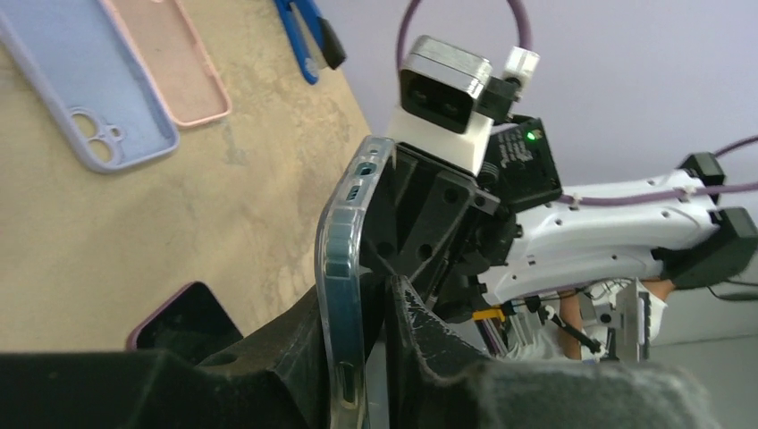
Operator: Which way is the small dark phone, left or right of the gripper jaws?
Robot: Left.
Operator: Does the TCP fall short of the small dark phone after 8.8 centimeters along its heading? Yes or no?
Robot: No.
